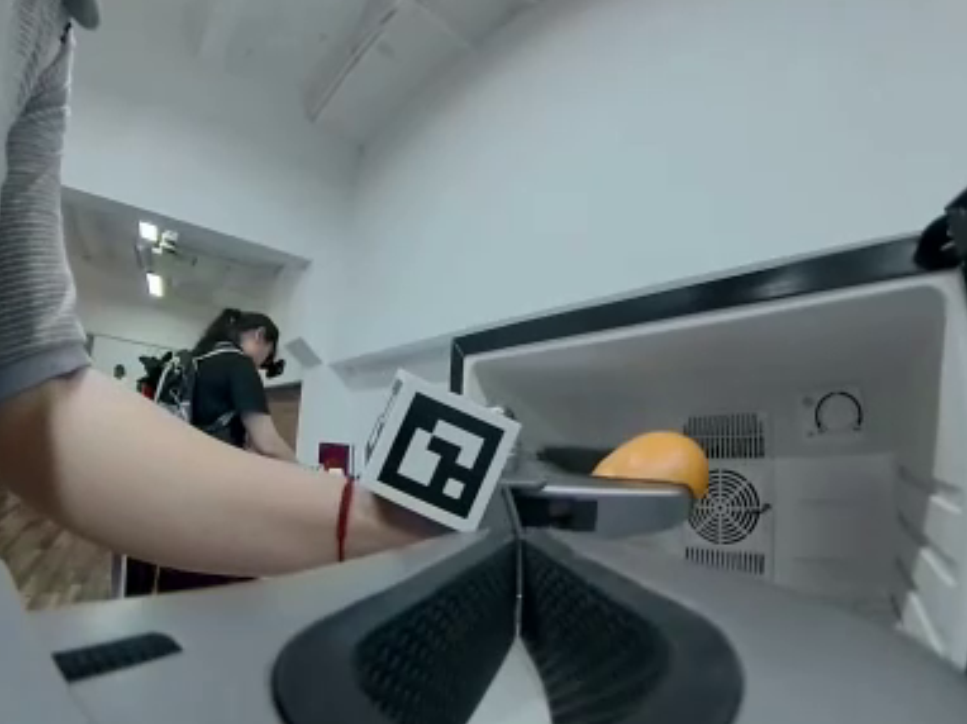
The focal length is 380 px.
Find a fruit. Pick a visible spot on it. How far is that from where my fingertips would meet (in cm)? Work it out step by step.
Where the fingertips would meet: at (486, 527), depth ~ 10.7 cm
Fruit: at (651, 461), depth ~ 23.7 cm
Forward = object depth - fingertip depth = 23.7 - 10.7 = 13.0 cm
Right of the fingertips ~ 10.0 cm
Down from the fingertips ~ 2.2 cm
Total distance = sqrt(forward**2 + right**2 + down**2) = sqrt(13.0**2 + 10.0**2 + 2.2**2) = 16.5 cm
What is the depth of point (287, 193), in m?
2.141
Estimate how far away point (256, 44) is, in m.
1.711
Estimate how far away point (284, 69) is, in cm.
195.0
